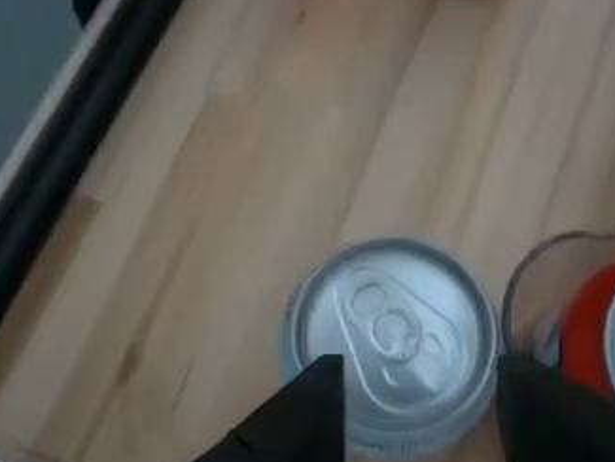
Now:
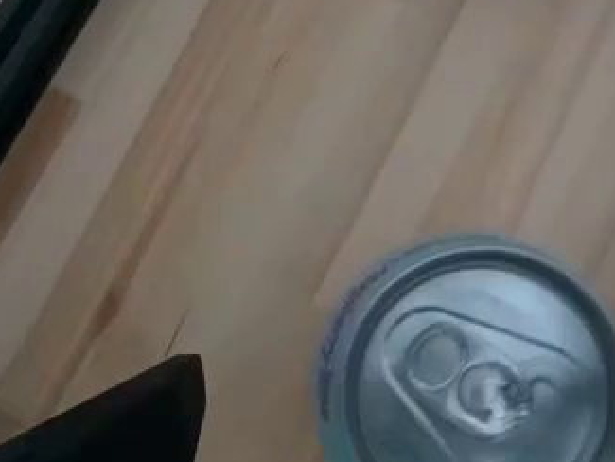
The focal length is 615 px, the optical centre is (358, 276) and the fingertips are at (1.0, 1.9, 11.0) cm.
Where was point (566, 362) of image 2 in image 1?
[449, 326]
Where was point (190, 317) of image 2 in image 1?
[195, 364]
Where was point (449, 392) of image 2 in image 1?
[369, 325]
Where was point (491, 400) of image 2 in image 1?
[397, 341]
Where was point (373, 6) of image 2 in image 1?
[321, 113]
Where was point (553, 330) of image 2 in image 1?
[440, 296]
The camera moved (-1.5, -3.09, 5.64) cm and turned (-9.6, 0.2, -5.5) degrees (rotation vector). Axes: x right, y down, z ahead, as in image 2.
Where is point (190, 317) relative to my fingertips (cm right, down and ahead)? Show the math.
In image 1: (195, 364)
Lens distortion: small
With the camera's turn undone = (195, 364) rotated by (9.6, -0.2, 5.5) degrees = (191, 245)
Parallax in y = 245 − 317 = -72 px
Pixels from centre = 245 − 276 = -31 px
Depth = (focal length × move down − pixels from centre × move ahead) / parallax = (615 × (-3.09) − (-31) × 5.64) / (-72) = (-1900.35 − (-174.84)) / (-72) = -1725.51 / (-72) = 24.0 cm
Right of the camera = (x − centre x) × depth / focal length = (190 − 358) × 24.0 / 615 = -6.6 cm
Down from the camera = (y − centre y) × depth / focal length = (317 − 276) × 24.0 / 615 = 1.6 cm
Offset = (right, down, depth) − fingertips = (-6.6, 1.6, 24.0) − (1.0, 1.9, 11.0) = (-7.6, -0.3, 13.0) cm
Would the fingertips close on that exact spot? no
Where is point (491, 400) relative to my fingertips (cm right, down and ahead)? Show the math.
In image 1: (397, 341)
Lens distortion: small
With the camera's turn undone = (397, 341) rotated by (9.6, -0.2, 5.5) degrees = (393, 241)
Parallax in y = 241 − 400 = -159 px
Pixels from centre = 241 − 276 = -35 px
Depth = (focal length × move down − pixels from centre × move ahead) / parallax = (615 × (-3.09) − (-35) × 5.64) / (-159) = (-1900.35 − (-197.4)) / (-159) = -1702.95 / (-159) = 10.7 cm
Right of the camera = (x − centre x) × depth / focal length = (491 − 358) × 10.7 / 615 = 2.3 cm
Down from the camera = (y − centre y) × depth / focal length = (400 − 276) × 10.7 / 615 = 2.2 cm
Offset = (right, down, depth) − fingertips = (2.3, 2.2, 10.7) − (1.0, 1.9, 11.0) = (1.3, 0.3, -0.3) cm
Would the fingertips close on that exact spot? yes
